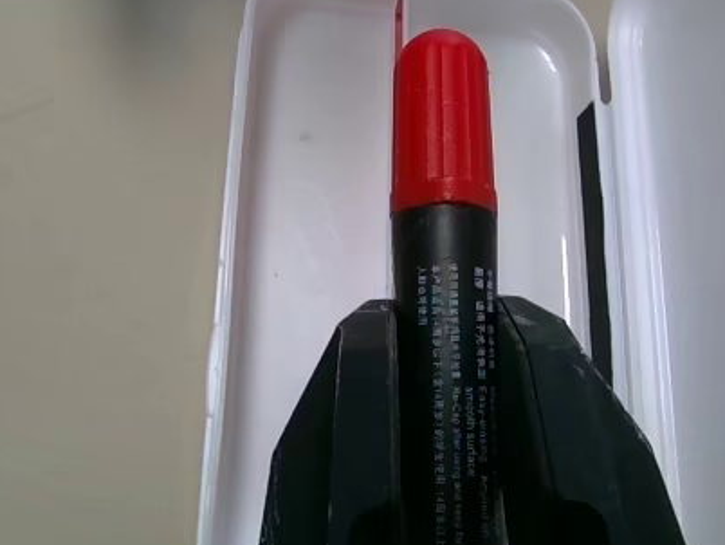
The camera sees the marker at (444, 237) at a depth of 0.113 metres.
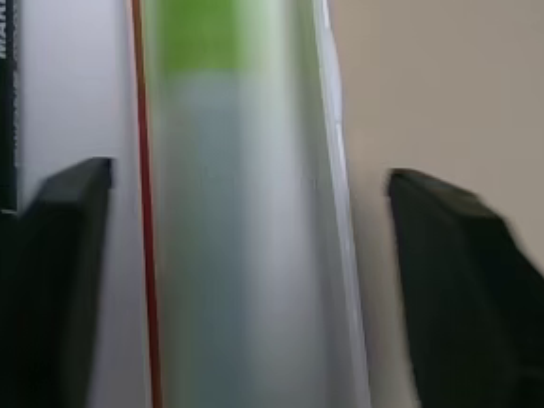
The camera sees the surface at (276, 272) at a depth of 0.146 metres.
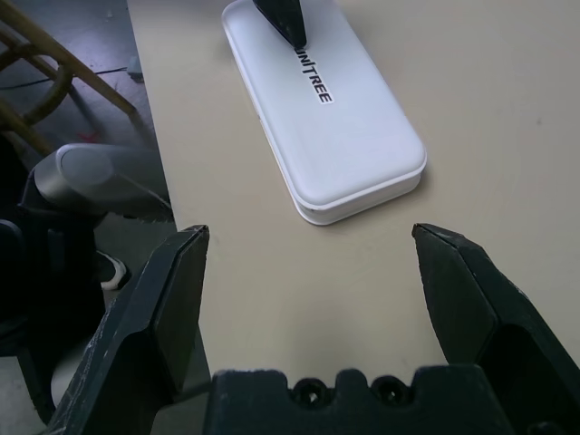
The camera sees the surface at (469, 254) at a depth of 0.095 metres.
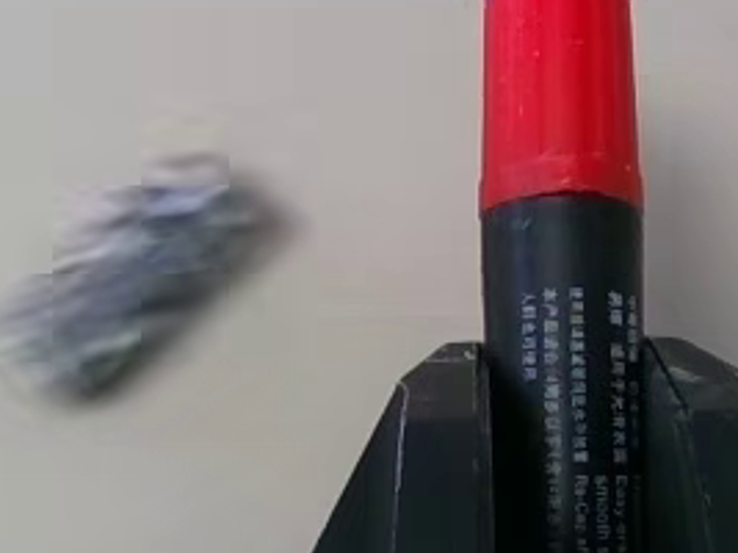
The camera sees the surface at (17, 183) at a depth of 0.200 metres.
